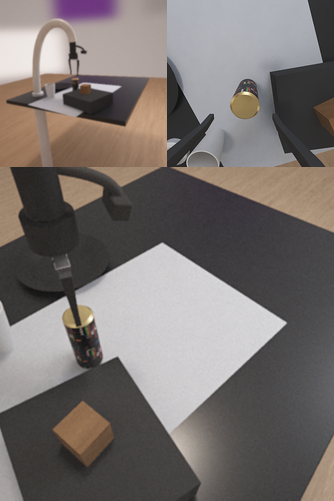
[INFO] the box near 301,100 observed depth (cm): 25.2
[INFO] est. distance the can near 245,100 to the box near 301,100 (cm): 14.4
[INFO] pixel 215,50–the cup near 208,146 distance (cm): 24.8
